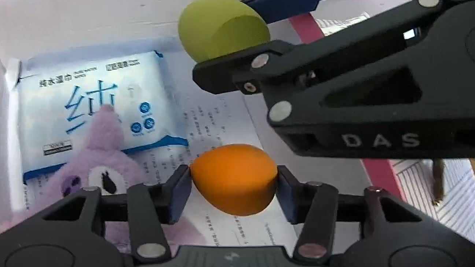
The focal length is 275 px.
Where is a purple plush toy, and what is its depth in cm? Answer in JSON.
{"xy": [104, 164], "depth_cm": 14.3}
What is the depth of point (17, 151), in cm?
15.2
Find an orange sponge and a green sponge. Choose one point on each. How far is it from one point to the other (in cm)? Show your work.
Orange sponge: at (234, 183), depth ≈ 13.0 cm
Green sponge: at (223, 27), depth ≈ 11.8 cm
Offset in the image plane ≈ 7.3 cm
Depth offset = 13.0 - 11.8 = 1.2 cm
Distance = sqrt(offset in the image plane^2 + depth offset^2) = sqrt(7.3^2 + 1.2^2) = 7.4 cm
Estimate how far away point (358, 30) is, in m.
0.074
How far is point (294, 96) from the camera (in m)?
0.076
